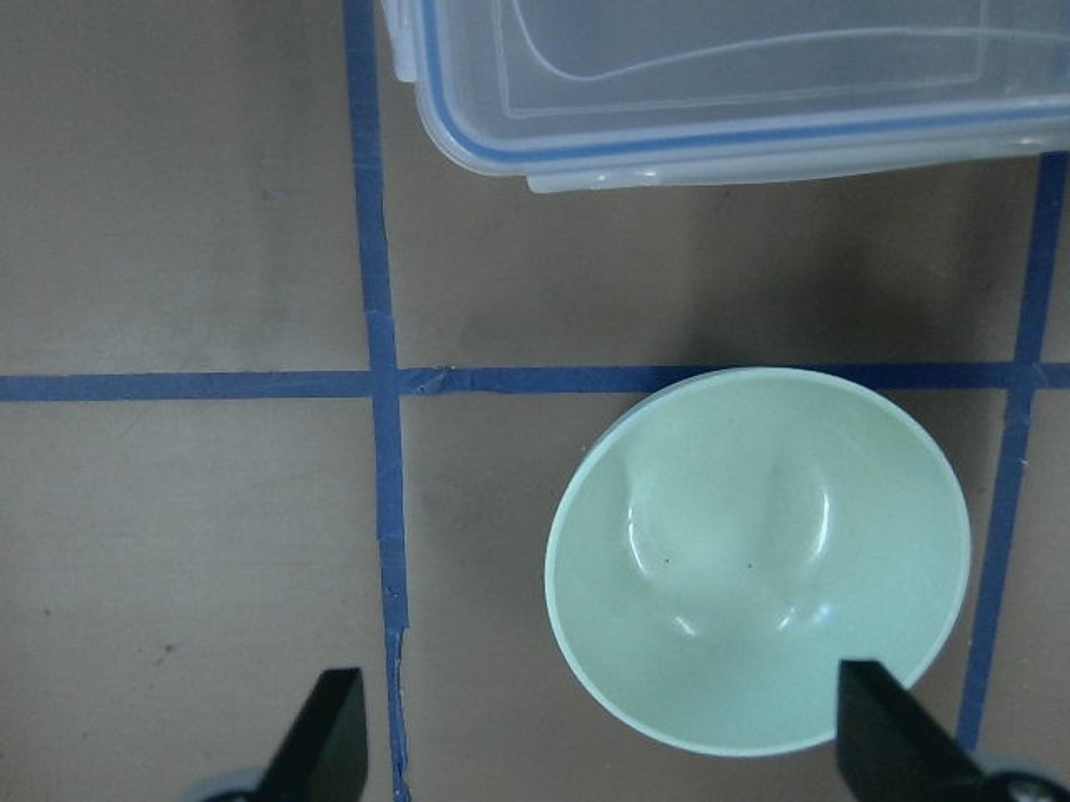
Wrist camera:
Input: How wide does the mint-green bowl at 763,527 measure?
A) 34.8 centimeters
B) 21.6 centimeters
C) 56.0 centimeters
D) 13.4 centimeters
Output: D)
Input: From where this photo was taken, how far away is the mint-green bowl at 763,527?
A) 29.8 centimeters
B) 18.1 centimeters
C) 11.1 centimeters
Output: A)
